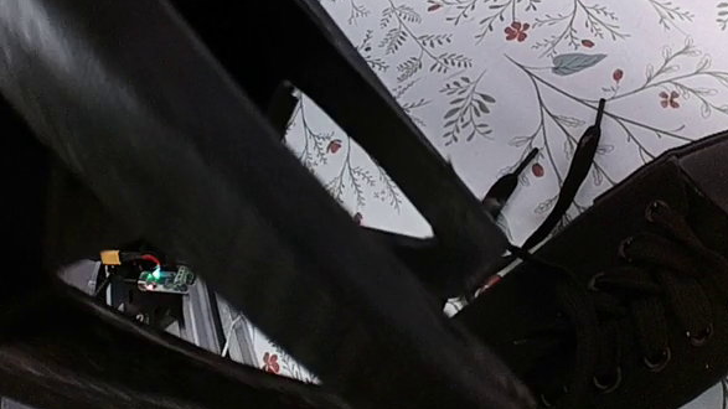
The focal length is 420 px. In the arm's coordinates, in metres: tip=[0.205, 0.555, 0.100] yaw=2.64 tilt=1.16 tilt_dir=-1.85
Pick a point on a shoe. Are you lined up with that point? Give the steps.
Shoe: pixel (660, 291)
Going straight down, the gripper lands at: (499, 382)
Offset right in the picture ≈ 0.066 m
Offset up in the picture ≈ 0.012 m
Picture right, in the arm's axes = (cos(yaw), sin(yaw)) = (cos(2.64), sin(2.64)) = (-0.877, 0.481)
Picture up, in the arm's axes = (-sin(yaw), cos(yaw)) = (-0.481, -0.877)
Move = offset right · picture right + offset up · picture up = 0.066 · (-0.877, 0.481) + 0.012 · (-0.481, -0.877) = (-0.064, 0.021) m
Target = tip + move = (0.205, 0.555) + (-0.064, 0.021) = (0.141, 0.576) m
Distance to move = √((-0.064)² + 0.021²) = 0.067 m
Lined up (within 0.02 m)? 0.067 ≥ 0.02, so no
